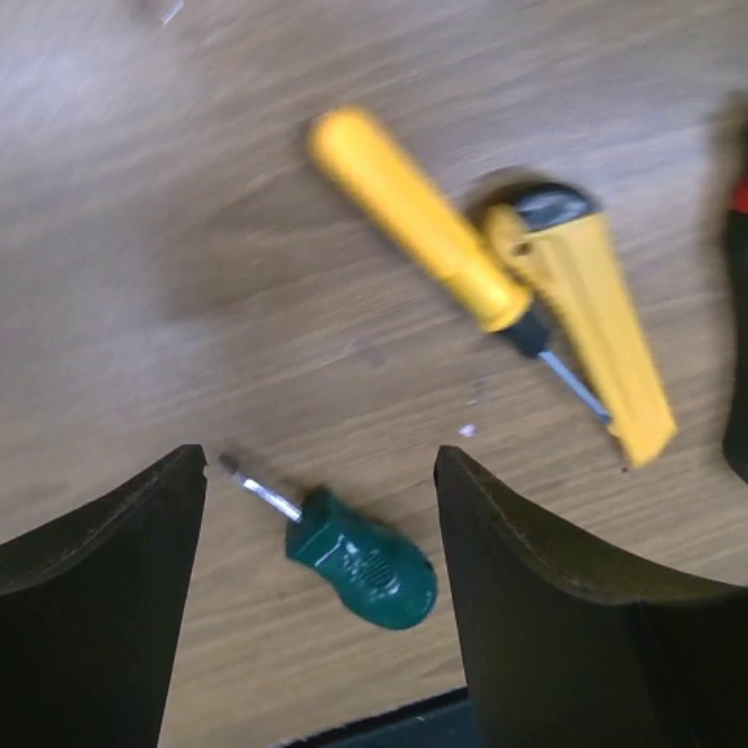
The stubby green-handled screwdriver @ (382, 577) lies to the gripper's right.
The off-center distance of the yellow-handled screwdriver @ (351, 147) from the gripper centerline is 0.8 cm right.
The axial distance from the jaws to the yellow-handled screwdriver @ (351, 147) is 6.7 cm.
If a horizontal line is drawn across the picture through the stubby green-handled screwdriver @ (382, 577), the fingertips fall above it.
